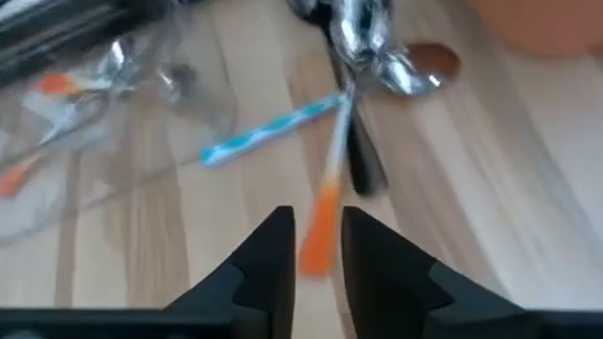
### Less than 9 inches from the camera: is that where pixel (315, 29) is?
no

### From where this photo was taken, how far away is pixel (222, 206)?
11 inches

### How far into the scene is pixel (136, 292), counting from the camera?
11 inches

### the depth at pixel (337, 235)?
10 inches

